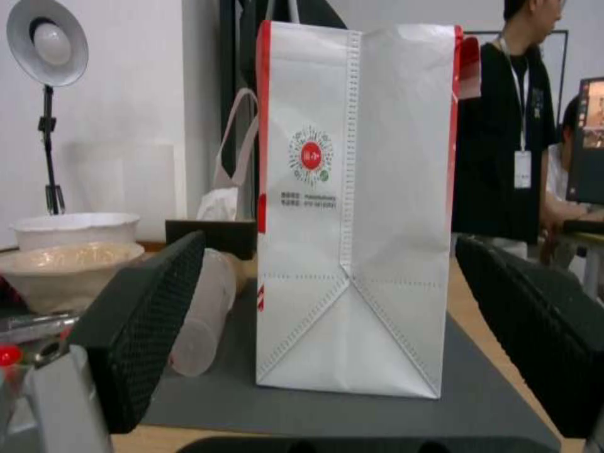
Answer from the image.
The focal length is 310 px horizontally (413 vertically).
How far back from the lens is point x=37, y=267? 49.2 centimetres.
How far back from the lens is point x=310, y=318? 30.9 centimetres.
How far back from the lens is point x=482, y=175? 120.8 centimetres.
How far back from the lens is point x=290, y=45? 28.3 centimetres.
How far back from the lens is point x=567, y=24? 223.5 centimetres.
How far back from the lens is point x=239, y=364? 36.0 centimetres.
